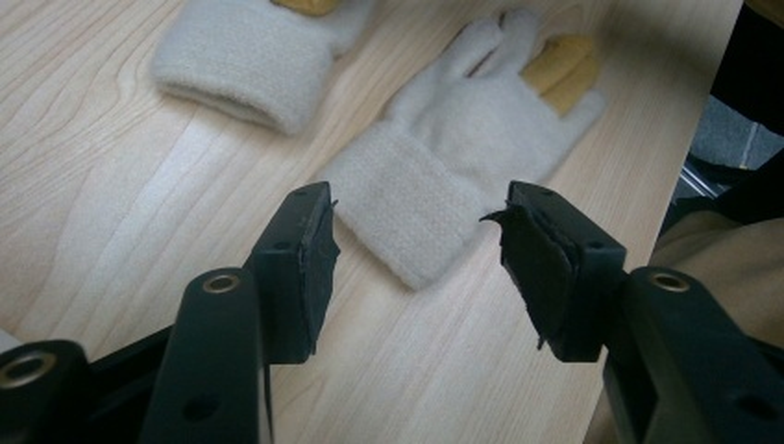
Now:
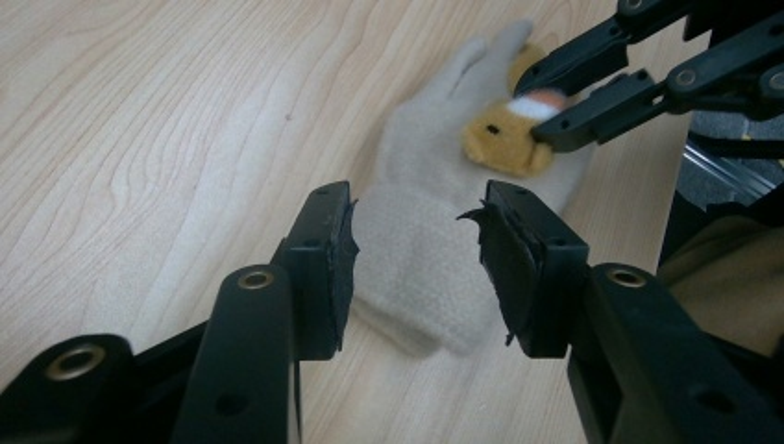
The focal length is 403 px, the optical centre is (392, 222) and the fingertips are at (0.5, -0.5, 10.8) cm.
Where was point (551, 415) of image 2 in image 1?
[537, 367]
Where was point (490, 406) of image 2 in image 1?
[478, 349]
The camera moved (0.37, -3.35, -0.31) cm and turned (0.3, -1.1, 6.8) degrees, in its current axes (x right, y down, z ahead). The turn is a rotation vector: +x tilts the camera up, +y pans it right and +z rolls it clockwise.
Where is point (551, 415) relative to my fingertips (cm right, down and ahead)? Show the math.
In image 1: (537, 367)
Lens distortion: small
Without the rotation = (537, 367) rotated by (-0.3, 1.1, -6.8) degrees = (563, 352)
Shift in y = 352 − 415 = -63 px
Pixels from centre = 352 − 222 = 130 px
Depth = (focal length × move down − pixels from centre × move ahead) ÷ shift = (403 × (-3.35) − 130 × (-0.31)) ÷ (-63) = (-1350.05 − (-40.3)) ÷ (-63) = -1309.75 ÷ (-63) = 20.8 cm
Right of the camera ≈ 8.3 cm
Down from the camera ≈ 10.1 cm
From the fingertips = (right, down, depth) − fingertips = (8.3, 10.1, 20.8) − (0.5, -0.5, 10.8) = (7.8, 10.6, 10.0) cm
If I closed now, would that point be between the fingertips? no
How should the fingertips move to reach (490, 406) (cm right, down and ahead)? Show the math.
In image 1: (478, 349)
Lens distortion: small
Without the rotation = (478, 349) rotated by (-0.3, 1.1, -6.8) degrees = (501, 340)
Shift in y = 340 − 406 = -66 px
Pixels from centre = 340 − 222 = 118 px
Depth = (focal length × move down − pixels from centre × move ahead) ÷ shift = (403 × (-3.35) − 118 × (-0.31)) ÷ (-66) = (-1350.05 − (-36.58)) ÷ (-66) = -1313.47 ÷ (-66) = 19.9 cm
Right of the camera = (x − centre x) × depth ÷ focal length = (490 − 392) × 19.9 ÷ 403 = 4.8 cm
Down from the camera = (y − centre y) × depth ÷ focal length = (406 − 222) × 19.9 ÷ 403 = 9.1 cm
From the fingertips = (right, down, depth) − fingertips = (4.8, 9.1, 19.9) − (0.5, -0.5, 10.8) = (4.3, 9.6, 9.1) cm
If I closed now, would that point be between the fingertips? no
